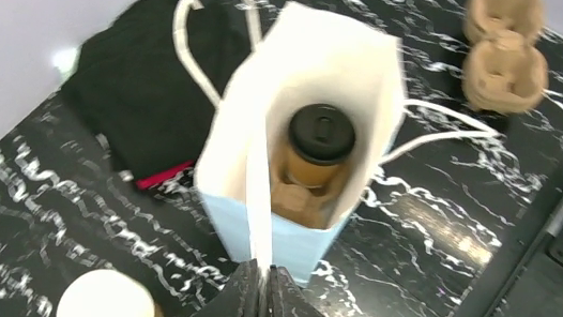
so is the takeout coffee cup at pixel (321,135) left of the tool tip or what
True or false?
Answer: False
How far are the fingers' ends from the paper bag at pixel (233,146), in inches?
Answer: Roughly 11.1 inches
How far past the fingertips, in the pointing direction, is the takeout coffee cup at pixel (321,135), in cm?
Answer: Roughly 32.3 centimeters
